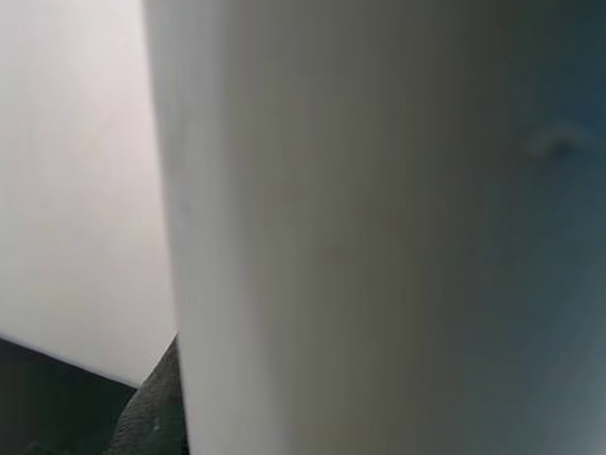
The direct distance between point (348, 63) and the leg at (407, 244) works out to 0.04 metres.
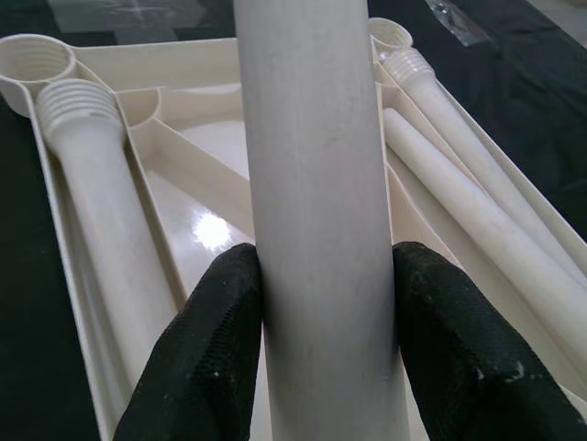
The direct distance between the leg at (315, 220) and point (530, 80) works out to 0.53 metres.
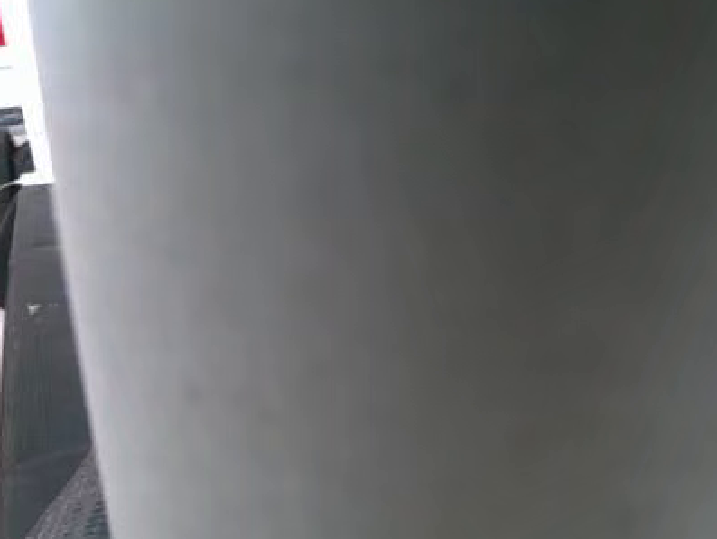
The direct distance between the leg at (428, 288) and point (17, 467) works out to 0.34 metres.
